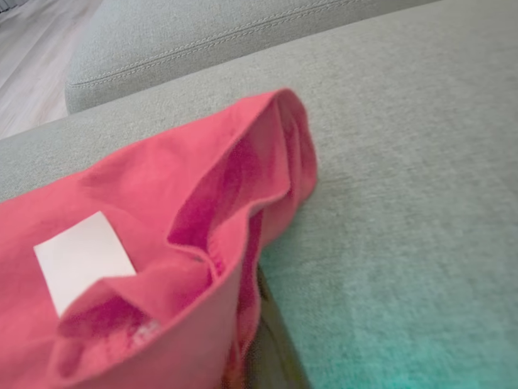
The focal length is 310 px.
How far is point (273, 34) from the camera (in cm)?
33.3
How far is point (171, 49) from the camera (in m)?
0.35
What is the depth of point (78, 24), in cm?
177.4
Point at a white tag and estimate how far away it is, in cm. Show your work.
Position in the image: (83, 256)
Opposite edges: (46, 281), (119, 241)
Apparent size = √((119 − 46)² + (281 − 241)²) = 83 px
Physical size ≈ 2.5 cm
Depth = focal length × physical size / apparent size = 310 × 2.5 / 83 = 9.3 cm
